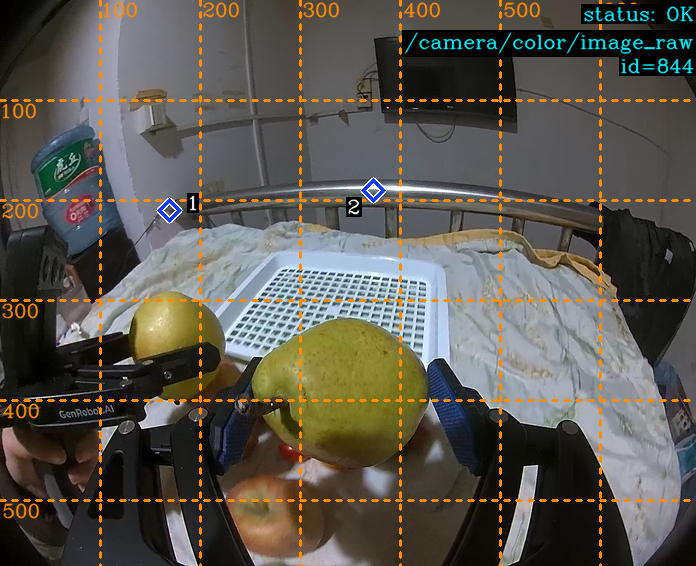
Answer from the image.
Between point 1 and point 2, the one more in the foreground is point 2.
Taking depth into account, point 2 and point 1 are 654 mm apart.
